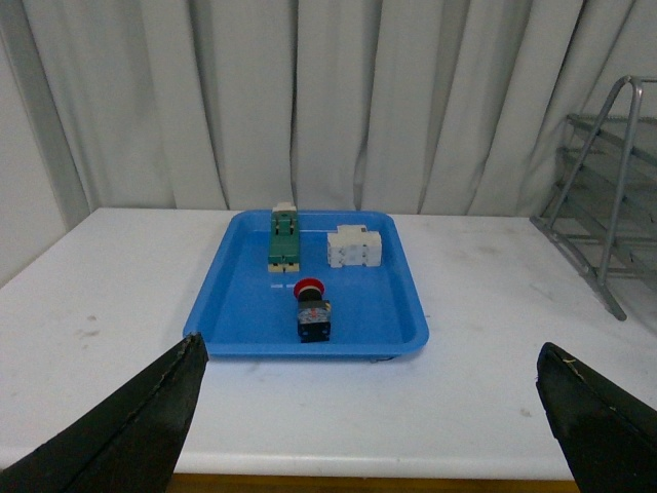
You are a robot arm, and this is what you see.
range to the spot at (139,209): 77 cm
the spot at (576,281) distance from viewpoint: 58 cm
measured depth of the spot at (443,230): 71 cm
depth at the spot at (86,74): 62 cm
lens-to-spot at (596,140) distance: 63 cm
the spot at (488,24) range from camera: 58 cm
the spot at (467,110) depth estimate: 64 cm
